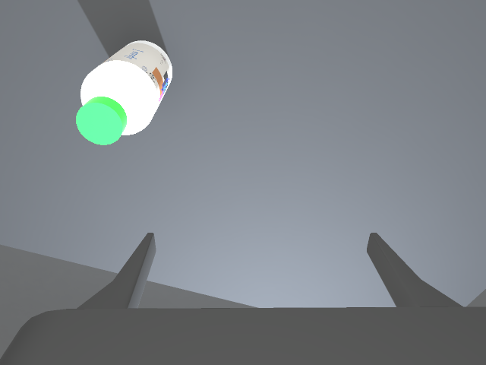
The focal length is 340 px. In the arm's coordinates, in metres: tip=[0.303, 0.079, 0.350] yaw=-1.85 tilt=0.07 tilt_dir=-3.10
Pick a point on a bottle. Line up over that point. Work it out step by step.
Bottle: at (124, 93)
Where the gripper would land: (238, 64)
Gap right in the image ~ -0.085 m
Gap up in the image ~ 0.007 m (measured in the arm's xy plane; from this camera angle, the point appears below the landing spot)
Image right, in the arm's axes = (cos(yaw), sin(yaw)) = (cos(-1.85), sin(-1.85)) = (-0.276, -0.961)
Image up, in the arm's axes = (-sin(yaw), cos(yaw)) = (0.961, -0.276)
Move = gap right * image right + gap up * image up = -0.085 * (-0.276, -0.961) + 0.007 * (0.961, -0.276) = (0.030, 0.080) m
Target = tip + move = (0.303, 0.079) + (0.030, 0.080) = (0.333, 0.159) m
Distance to move = sqrt(0.030**2 + 0.080**2) = 0.085 m
Lined up before moving (within 0.02 m)? 0.085 >= 0.02, so no
